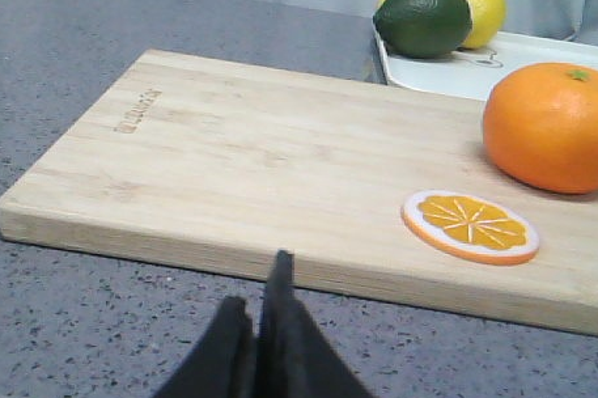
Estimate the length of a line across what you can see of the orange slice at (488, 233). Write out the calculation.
Actual size ≈ 5.8 cm
Edge pixels: (403, 205), (537, 249)
Size in the image = √((537 - 403)² + (249 - 205)²) = 141 px
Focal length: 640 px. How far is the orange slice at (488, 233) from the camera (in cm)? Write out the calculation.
Depth = focal length · actual size / size in the image = 640 · 5.8 / 141 = 26.3 cm
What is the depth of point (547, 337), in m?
0.25
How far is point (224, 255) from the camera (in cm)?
25.2
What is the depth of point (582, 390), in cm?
22.4
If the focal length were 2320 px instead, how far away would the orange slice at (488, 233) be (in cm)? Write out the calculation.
Depth = focal length · actual size / size in the image = 2320 · 5.8 / 141 = 95.4 cm
